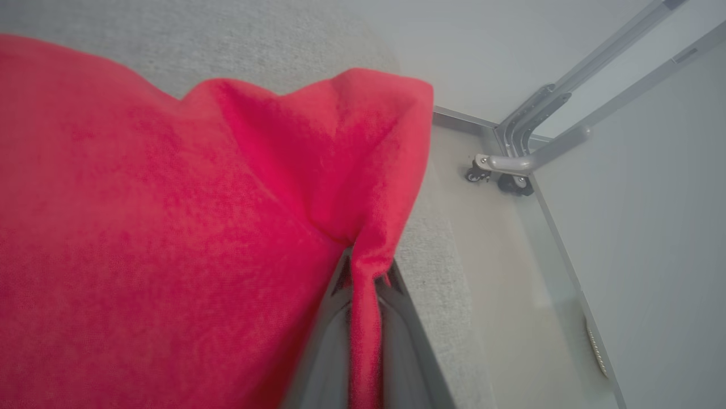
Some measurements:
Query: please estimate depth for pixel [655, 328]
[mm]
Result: 464 mm
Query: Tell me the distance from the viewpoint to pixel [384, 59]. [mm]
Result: 215 mm
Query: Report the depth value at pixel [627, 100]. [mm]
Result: 544 mm
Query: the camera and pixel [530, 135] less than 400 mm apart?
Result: no
